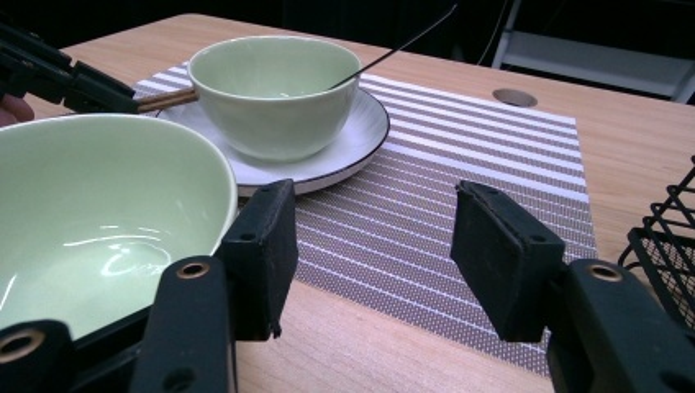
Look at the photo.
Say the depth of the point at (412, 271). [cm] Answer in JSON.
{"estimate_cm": 20.8}

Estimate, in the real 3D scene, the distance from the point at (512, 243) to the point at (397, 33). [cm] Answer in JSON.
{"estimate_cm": 216.2}

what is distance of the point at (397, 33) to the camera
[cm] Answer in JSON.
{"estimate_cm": 200.9}

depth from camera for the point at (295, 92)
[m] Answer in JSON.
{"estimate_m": 0.311}

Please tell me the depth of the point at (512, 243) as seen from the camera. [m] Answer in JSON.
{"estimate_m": 0.076}

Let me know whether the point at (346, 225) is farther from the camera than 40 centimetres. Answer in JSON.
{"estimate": false}

